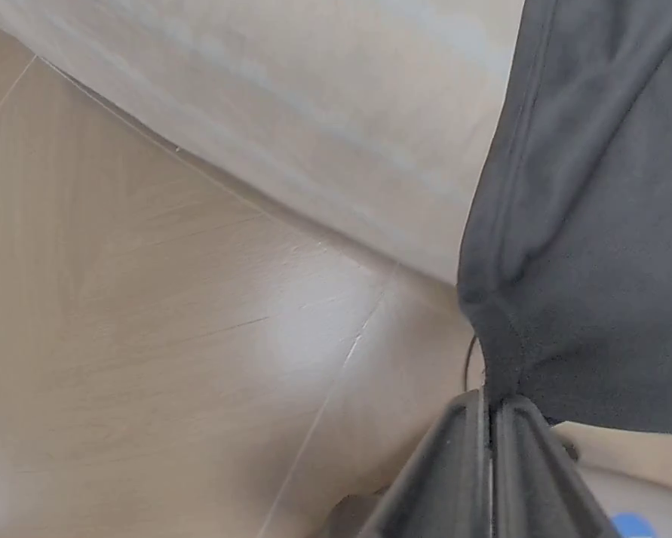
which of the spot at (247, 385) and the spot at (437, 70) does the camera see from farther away The spot at (247, 385)
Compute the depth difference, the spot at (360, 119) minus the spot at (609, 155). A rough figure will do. 5 cm
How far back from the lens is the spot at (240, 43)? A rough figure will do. 19 cm
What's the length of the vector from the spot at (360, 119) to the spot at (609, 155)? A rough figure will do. 12 cm
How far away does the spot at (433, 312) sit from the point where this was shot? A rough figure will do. 57 cm
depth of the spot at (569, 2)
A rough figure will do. 14 cm
